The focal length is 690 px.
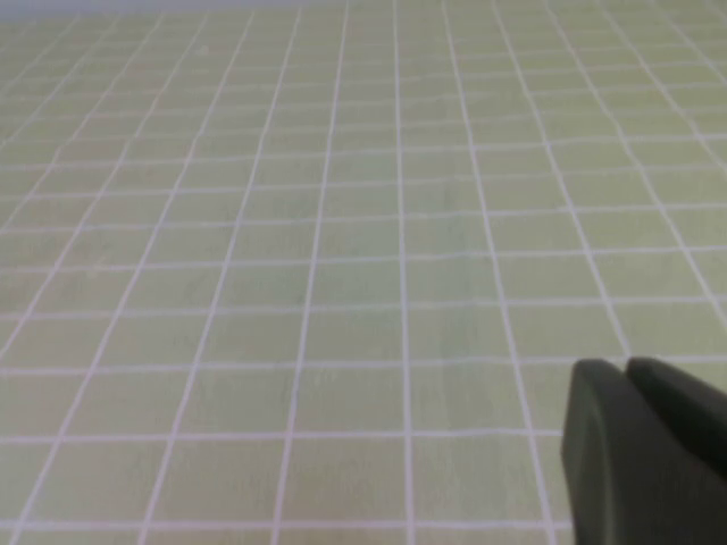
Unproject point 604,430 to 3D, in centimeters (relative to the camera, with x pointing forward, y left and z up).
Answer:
(9.2, -3.2, -1.9)

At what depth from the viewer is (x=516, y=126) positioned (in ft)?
1.62

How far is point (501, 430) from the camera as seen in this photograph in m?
0.29

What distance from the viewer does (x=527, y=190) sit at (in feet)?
1.42

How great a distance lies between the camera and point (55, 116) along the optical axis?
0.55 metres

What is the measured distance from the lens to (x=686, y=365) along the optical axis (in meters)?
0.32

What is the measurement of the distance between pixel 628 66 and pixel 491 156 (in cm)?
17.8

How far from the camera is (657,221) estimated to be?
0.40 meters

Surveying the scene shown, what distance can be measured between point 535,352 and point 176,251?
208mm

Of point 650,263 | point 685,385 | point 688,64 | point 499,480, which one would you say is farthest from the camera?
point 688,64

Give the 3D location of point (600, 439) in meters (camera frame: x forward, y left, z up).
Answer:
(0.091, -0.031, -0.020)

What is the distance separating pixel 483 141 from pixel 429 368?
21.8 cm

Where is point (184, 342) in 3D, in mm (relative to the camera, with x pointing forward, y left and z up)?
(337, 86, -27)

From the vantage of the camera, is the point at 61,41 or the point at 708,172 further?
the point at 61,41

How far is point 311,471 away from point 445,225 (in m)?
0.18

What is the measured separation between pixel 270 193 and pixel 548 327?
19.8 centimetres

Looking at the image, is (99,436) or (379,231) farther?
(379,231)

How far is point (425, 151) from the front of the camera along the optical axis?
473 millimetres

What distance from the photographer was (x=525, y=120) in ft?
1.64

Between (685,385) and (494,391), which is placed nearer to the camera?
(685,385)

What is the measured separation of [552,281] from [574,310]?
0.94 inches

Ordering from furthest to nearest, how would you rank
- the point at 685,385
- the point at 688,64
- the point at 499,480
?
the point at 688,64, the point at 499,480, the point at 685,385

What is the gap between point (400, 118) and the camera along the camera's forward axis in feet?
1.68
